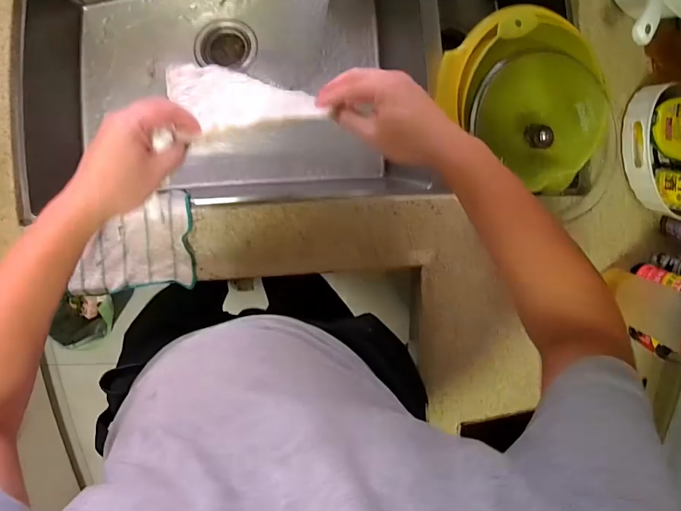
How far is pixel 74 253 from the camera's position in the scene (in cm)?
30.9

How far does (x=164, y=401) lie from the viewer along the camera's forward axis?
12.01 inches

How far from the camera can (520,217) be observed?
0.360 m

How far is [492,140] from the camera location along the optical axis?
65.4 centimetres

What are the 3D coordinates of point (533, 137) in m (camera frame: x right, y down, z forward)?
(0.266, -0.161, 0.555)

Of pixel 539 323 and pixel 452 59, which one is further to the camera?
pixel 452 59

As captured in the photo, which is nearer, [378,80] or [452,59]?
[378,80]

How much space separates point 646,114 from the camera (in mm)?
539

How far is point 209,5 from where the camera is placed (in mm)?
650

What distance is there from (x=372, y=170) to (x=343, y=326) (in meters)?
0.351

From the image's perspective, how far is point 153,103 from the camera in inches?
13.90

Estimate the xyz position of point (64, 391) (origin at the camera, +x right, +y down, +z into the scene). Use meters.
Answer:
(-0.899, 0.451, 1.220)

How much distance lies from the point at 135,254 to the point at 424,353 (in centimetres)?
40.4

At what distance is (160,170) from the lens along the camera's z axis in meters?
0.362

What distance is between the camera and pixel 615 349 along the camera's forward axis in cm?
33.3

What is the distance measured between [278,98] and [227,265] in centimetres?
21.0

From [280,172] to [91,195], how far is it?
458 millimetres

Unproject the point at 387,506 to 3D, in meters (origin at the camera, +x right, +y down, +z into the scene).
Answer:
(0.029, 0.139, 0.220)

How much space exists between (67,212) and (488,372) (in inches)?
23.12

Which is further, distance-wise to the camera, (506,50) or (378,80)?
(506,50)

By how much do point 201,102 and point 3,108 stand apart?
0.924 ft
